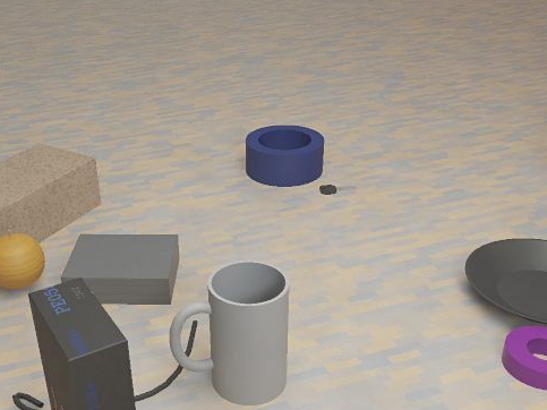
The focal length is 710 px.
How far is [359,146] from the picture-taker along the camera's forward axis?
3.698 ft

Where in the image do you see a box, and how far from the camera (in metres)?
(13, 201), 0.806 metres

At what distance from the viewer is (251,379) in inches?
23.74

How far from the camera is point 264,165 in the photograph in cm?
99.4

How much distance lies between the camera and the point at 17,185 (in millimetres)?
843

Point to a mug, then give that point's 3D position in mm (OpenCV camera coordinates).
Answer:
[242,332], at (-25, 105, 579)

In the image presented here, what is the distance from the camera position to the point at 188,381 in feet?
2.109

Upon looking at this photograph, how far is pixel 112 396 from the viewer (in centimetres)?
45.4

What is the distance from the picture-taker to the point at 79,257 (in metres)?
0.764
